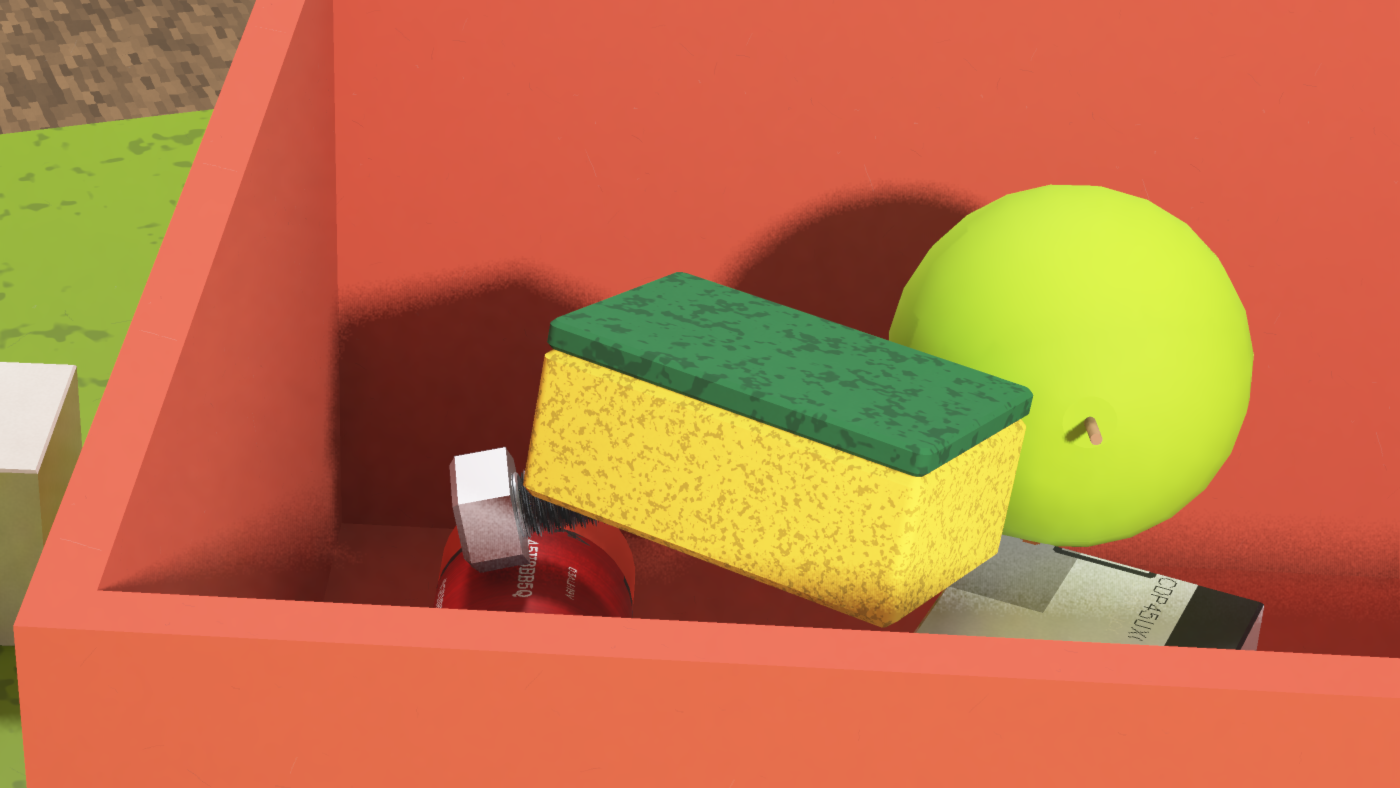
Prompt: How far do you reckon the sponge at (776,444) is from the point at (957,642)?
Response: roughly 128 mm

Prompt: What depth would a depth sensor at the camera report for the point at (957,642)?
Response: It's 464 mm away.

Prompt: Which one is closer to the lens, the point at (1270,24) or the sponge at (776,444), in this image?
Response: Should be the sponge at (776,444).

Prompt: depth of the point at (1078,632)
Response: It's 622 mm away.

